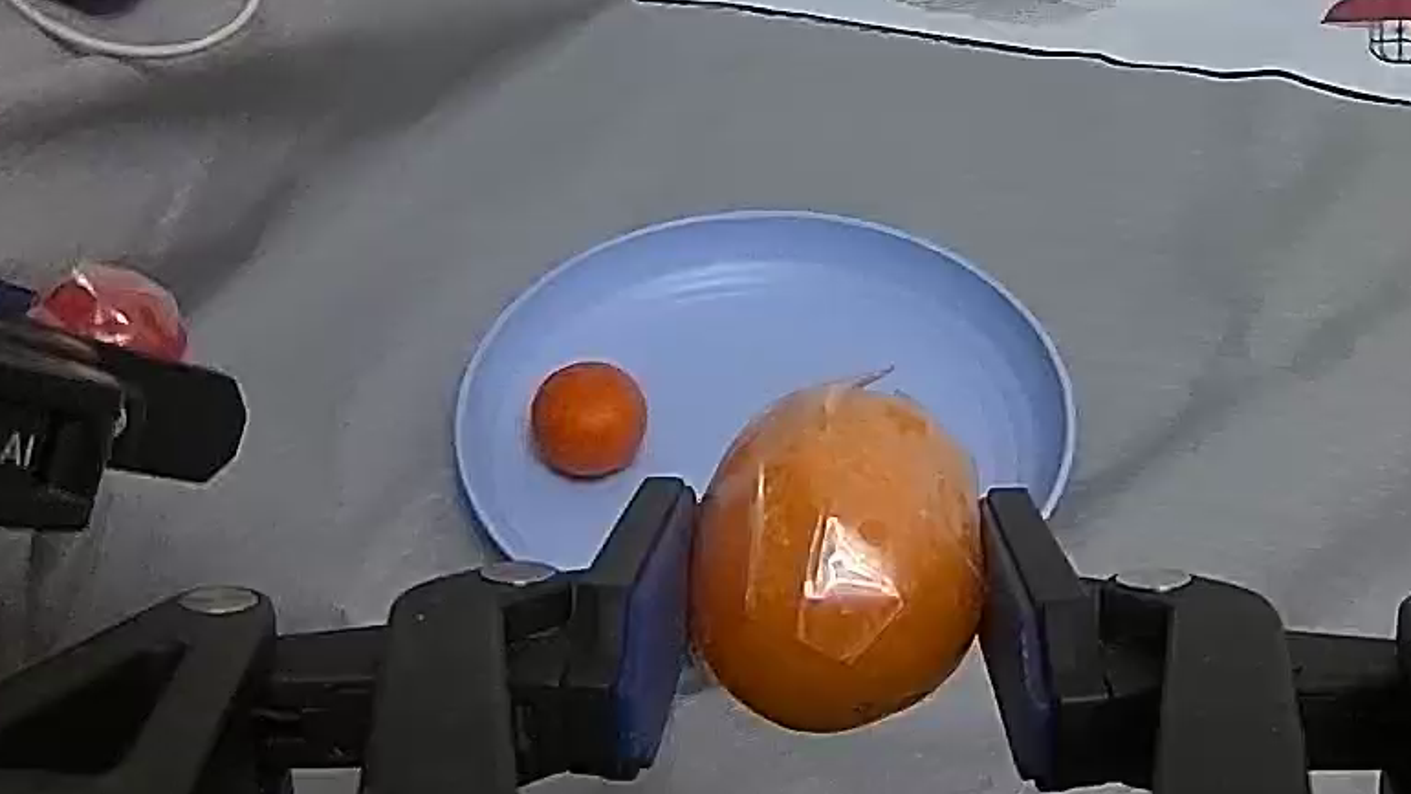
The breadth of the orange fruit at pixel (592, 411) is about four centimetres.
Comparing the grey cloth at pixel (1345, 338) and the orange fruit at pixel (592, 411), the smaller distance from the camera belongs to the orange fruit.
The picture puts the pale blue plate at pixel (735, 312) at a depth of fifty-one centimetres.
